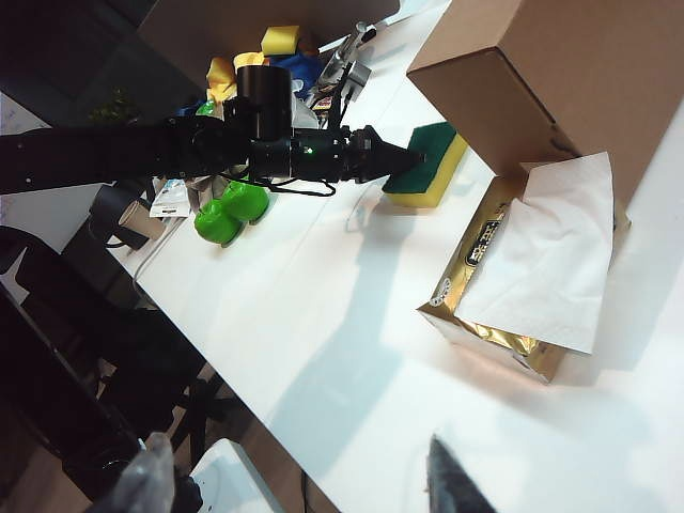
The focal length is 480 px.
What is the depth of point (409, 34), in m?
0.864
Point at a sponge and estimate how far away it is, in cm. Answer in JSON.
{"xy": [279, 42], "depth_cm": 104.4}
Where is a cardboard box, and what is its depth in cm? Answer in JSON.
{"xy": [542, 80], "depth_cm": 29.8}
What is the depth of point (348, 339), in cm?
51.5
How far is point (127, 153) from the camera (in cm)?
45.0
